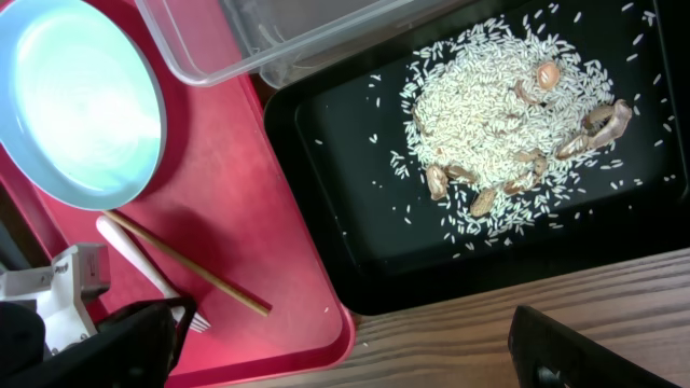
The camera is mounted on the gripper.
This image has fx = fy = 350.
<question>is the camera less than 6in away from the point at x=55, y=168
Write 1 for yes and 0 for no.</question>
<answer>0</answer>
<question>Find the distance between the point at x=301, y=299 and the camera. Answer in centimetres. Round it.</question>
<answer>33cm</answer>
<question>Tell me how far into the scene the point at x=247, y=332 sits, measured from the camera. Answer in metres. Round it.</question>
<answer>0.36m</answer>
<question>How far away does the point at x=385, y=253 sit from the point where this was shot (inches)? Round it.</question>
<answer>12in</answer>
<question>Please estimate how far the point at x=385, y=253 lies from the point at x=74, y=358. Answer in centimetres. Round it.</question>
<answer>25cm</answer>
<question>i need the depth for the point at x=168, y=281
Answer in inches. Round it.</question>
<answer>14in</answer>
